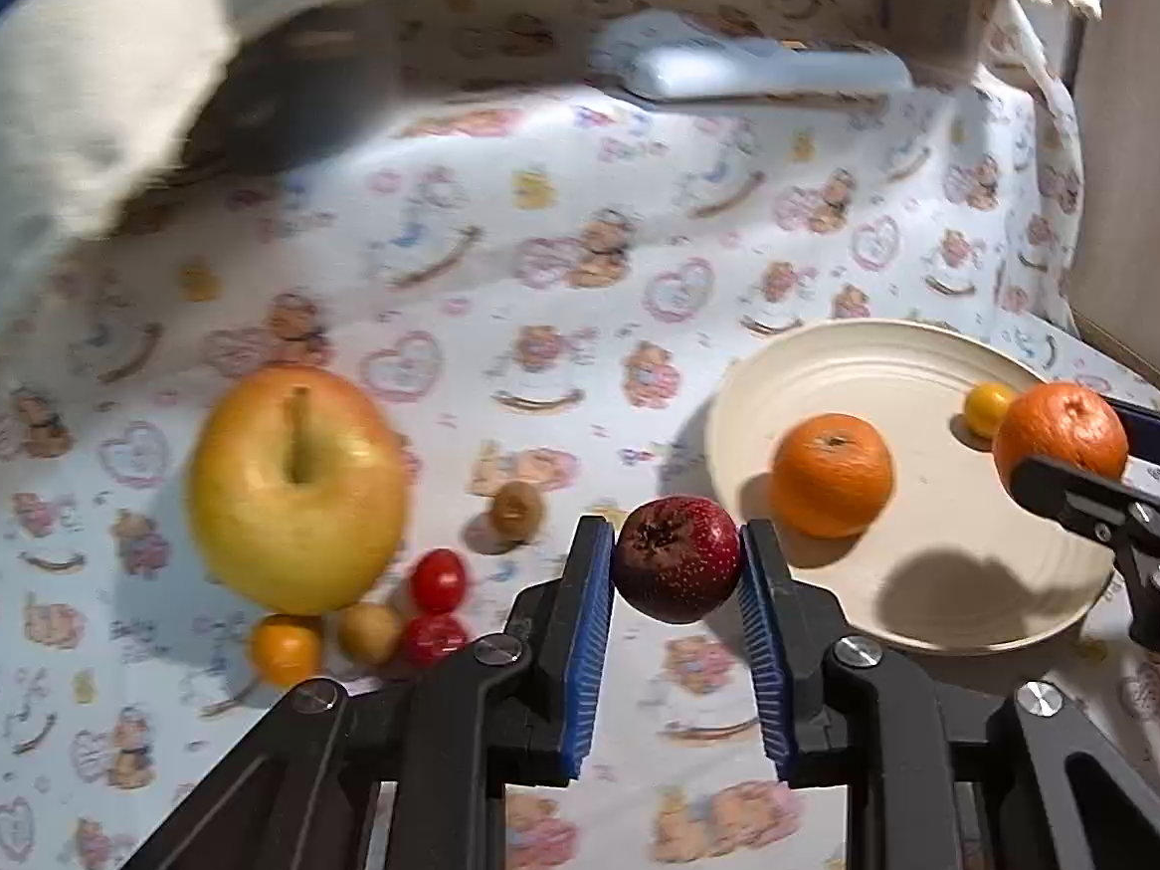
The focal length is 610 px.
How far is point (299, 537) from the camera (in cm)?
16.2
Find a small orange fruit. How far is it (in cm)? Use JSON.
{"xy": [285, 649], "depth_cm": 16.4}
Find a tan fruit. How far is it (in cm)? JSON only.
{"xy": [371, 631], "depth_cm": 17.9}
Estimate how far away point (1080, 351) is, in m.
0.381
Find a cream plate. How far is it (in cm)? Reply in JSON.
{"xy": [961, 589], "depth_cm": 21.2}
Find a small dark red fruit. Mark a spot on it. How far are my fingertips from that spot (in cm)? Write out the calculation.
Where the fingertips would meet: pixel (666, 536), depth ≈ 13.1 cm
Small dark red fruit: pixel (677, 556), depth ≈ 10.8 cm
Forward = object depth - fingertip depth = 10.8 - 13.1 = -2.3 cm
Right of the fingertips ≈ 0.2 cm
Down from the fingertips ≈ -0.2 cm
Straight-line distance = √(forward² + right² + down²) = √((-2.3)² + 0.2² + (-0.2)²) = 2.3 cm
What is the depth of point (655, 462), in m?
0.273
